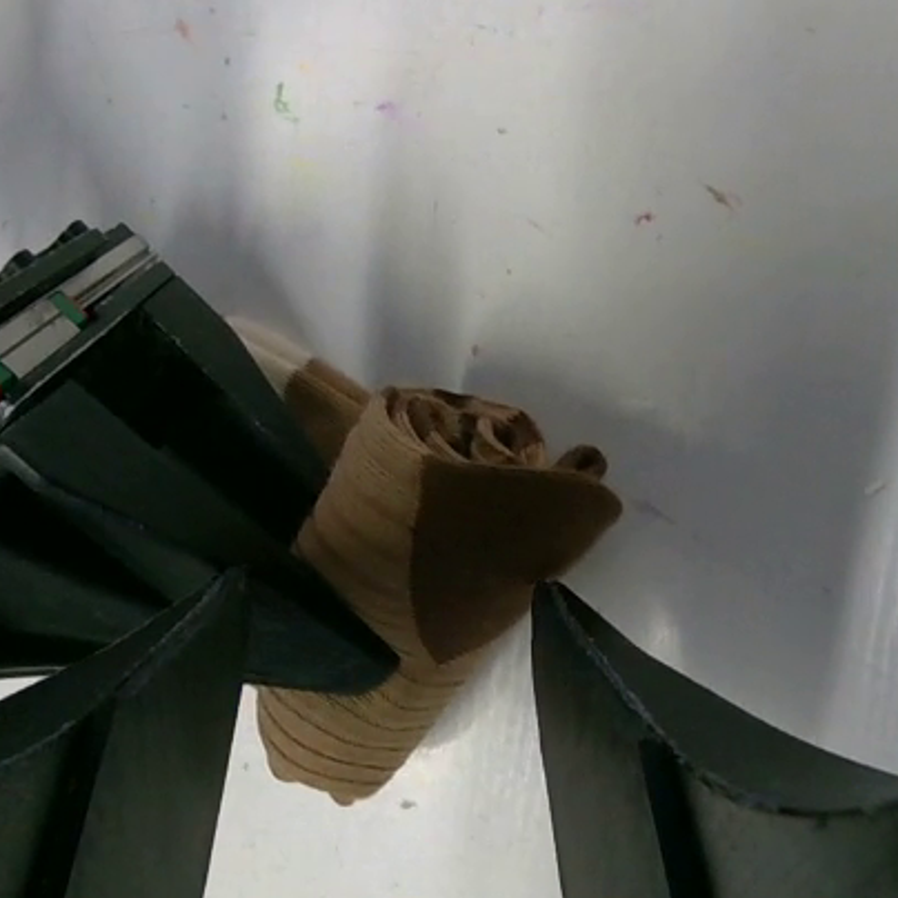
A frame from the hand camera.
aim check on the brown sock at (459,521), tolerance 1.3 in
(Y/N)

Y.

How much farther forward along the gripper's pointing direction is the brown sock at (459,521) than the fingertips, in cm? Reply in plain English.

Ignoring sideways offset, the brown sock at (459,521) is ahead of the fingertips along the approach axis by 1.0 cm.

